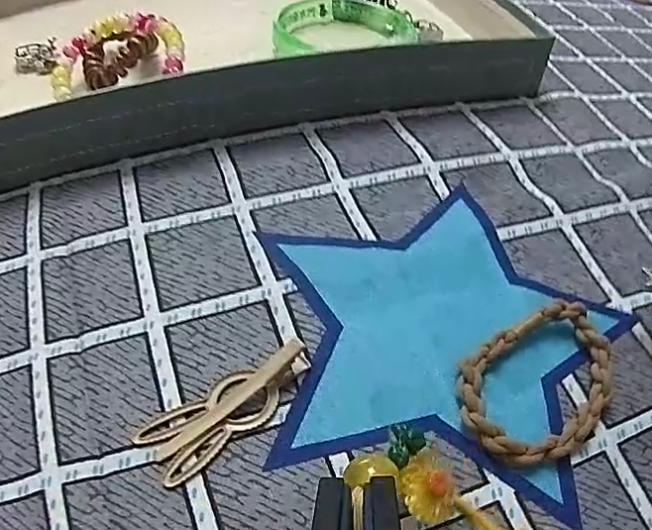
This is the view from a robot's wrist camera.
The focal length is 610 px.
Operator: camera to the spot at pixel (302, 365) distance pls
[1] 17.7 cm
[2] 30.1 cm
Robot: [1] 17.7 cm
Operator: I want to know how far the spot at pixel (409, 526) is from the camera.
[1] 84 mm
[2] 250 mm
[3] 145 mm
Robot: [3] 145 mm
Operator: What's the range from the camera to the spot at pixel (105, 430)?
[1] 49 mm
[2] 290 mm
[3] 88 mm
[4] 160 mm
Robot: [4] 160 mm
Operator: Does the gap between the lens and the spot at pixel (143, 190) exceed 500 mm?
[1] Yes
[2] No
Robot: [2] No
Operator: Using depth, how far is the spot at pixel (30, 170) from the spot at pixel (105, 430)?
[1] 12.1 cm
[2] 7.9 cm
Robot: [1] 12.1 cm
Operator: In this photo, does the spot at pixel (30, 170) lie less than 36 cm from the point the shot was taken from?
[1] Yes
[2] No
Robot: [1] Yes
